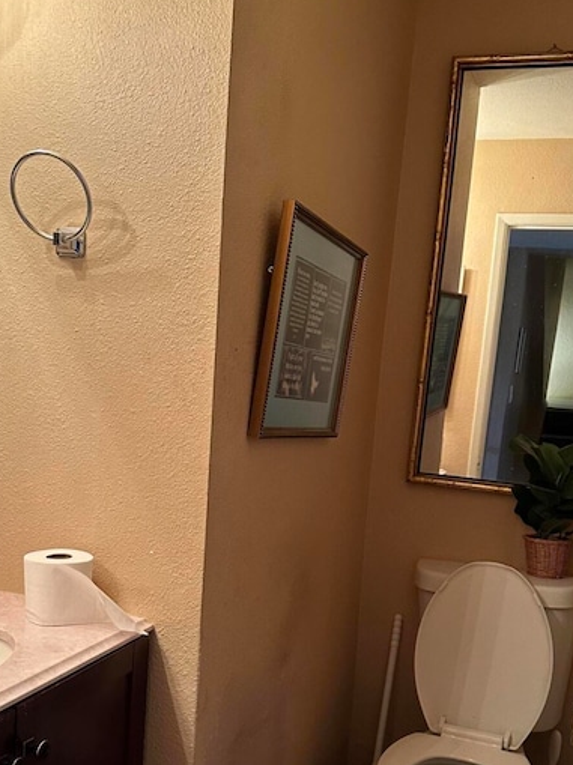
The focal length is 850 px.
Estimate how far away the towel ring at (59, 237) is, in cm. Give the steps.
Endpoints: (57, 153), (57, 257)
Actual size ≈ 19.2 cm
Size in the image = 257 − 153 = 104 px
Distance = focal length × actual size / size in the image = 850 × 19.2 / 104 = 156.9 cm
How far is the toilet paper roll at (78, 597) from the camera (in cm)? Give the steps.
Endpoints: (26, 615), (148, 626)
Actual size ≈ 22.3 cm
Size in the image = √((148 − 26)² + (626 − 615)²) = 122 px
Distance = focal length × actual size / size in the image = 850 × 22.3 / 122 = 155.4 cm
